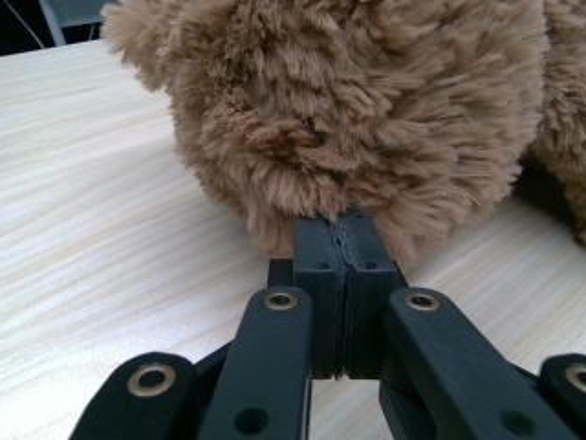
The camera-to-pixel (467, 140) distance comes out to 3.8 inches.
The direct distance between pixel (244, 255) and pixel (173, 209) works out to 1.9 inches.
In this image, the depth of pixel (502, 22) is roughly 3.4 inches.
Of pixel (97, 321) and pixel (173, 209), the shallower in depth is pixel (97, 321).
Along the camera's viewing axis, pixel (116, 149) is 9.2 inches out.
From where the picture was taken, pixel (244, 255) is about 6.7 inches away.
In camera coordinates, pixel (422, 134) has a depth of 3.7 inches.
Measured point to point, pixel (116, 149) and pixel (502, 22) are 8.3 inches apart.
